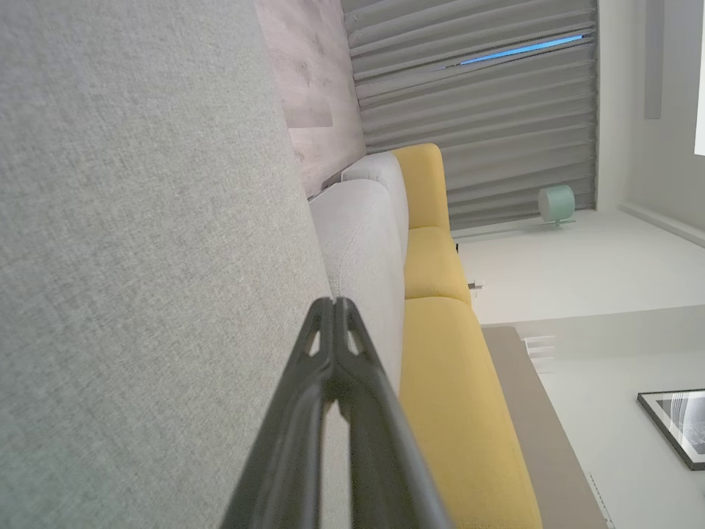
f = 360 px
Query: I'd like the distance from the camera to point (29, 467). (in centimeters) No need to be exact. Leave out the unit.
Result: 9
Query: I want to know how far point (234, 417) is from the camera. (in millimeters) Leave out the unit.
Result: 181
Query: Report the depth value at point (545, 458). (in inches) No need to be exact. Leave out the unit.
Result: 46
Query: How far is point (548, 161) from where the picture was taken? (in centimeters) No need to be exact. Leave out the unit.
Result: 344
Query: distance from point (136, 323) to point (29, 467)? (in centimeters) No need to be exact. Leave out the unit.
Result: 6
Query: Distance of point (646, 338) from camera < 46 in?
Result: no
